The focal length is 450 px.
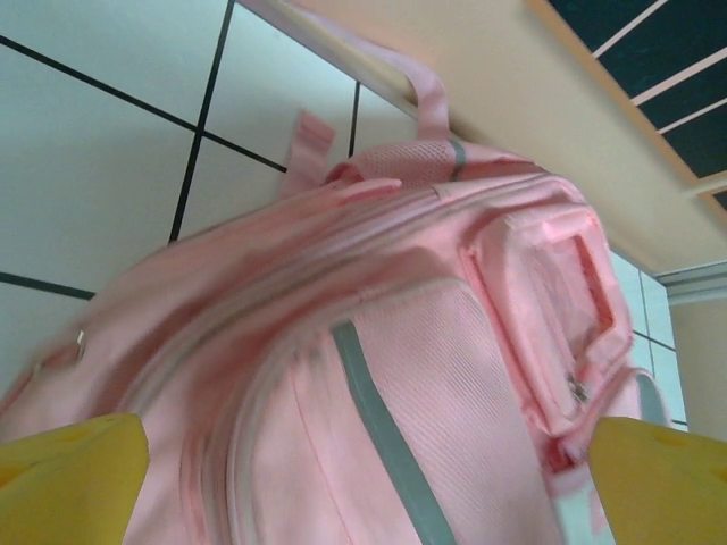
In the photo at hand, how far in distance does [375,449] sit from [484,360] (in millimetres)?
63

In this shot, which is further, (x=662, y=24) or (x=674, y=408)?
(x=674, y=408)

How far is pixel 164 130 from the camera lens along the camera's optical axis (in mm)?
228

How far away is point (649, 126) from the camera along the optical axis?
40.3cm

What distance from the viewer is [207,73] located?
251 millimetres

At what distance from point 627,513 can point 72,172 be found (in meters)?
0.229

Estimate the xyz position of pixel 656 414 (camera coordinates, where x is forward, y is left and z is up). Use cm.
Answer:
(28.2, -18.7, -8.9)

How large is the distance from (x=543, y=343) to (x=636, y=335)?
0.424 metres

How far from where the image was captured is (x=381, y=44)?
0.331m

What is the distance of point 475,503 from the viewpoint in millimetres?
167

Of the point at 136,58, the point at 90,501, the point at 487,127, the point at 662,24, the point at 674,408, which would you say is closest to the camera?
the point at 90,501

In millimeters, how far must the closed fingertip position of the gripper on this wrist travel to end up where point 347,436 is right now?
60

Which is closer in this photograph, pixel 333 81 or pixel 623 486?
pixel 623 486

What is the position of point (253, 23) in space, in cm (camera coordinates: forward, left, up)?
(28.0, 6.7, 15.8)

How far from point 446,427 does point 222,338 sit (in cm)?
9.0

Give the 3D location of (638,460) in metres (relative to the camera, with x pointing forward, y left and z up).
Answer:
(0.080, -0.050, -0.033)

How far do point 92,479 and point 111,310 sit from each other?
121 mm

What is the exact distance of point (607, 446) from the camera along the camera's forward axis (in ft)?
0.293

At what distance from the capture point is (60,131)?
0.197m

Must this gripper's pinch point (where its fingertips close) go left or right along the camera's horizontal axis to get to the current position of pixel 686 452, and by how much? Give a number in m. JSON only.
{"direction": "right", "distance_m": 0.053}

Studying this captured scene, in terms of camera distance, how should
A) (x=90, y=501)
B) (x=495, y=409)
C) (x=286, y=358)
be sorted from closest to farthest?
(x=90, y=501), (x=286, y=358), (x=495, y=409)

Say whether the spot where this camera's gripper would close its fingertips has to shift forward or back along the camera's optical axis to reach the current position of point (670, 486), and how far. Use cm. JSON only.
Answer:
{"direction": "back", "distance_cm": 2.2}

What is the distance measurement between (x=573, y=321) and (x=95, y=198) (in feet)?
0.881

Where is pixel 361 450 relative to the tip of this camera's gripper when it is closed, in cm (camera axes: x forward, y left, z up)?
(5.7, 0.1, -2.5)

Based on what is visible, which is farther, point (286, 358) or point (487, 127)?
point (487, 127)

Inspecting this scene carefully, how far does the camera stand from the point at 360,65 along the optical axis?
329 millimetres

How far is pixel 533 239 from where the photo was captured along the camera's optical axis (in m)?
0.259
